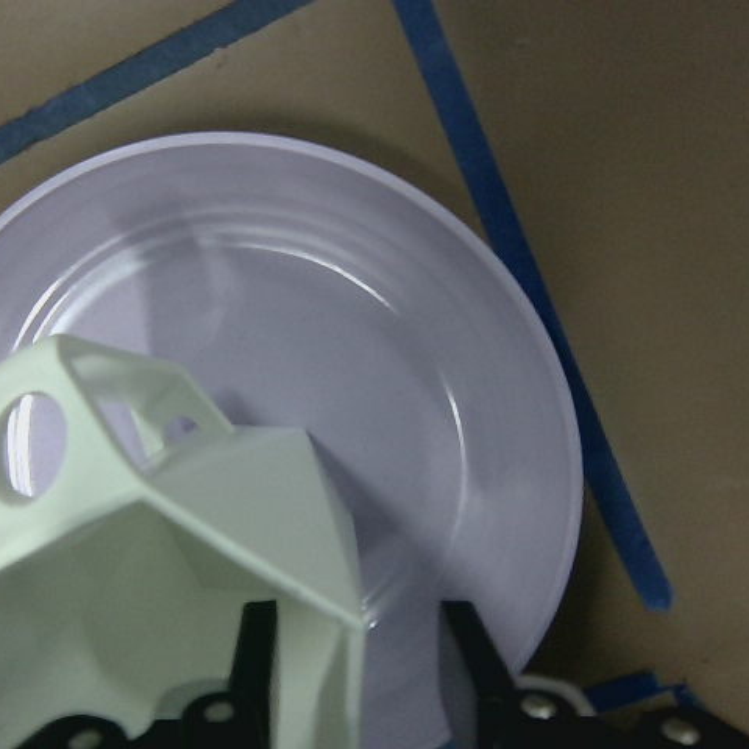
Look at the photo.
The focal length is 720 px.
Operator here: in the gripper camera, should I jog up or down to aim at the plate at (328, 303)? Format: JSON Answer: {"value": "up"}
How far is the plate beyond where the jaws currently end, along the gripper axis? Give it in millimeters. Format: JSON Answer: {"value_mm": 64}
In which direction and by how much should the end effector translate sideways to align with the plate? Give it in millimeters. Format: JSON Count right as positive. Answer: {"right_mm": -7}
